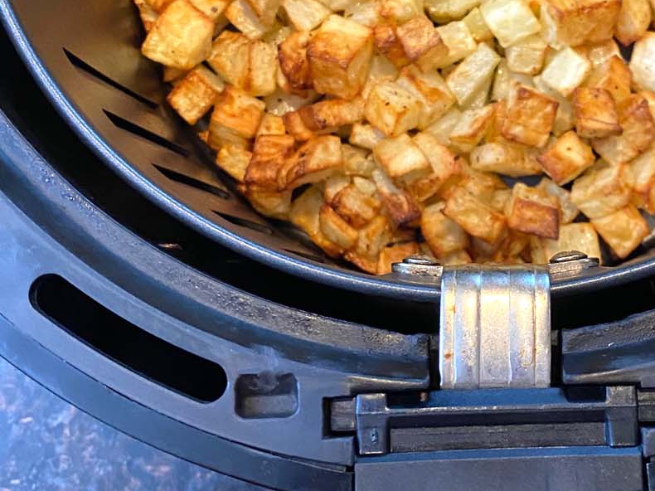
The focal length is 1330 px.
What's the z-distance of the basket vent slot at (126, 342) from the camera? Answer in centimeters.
28.9cm

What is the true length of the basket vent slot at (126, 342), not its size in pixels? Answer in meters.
0.048m

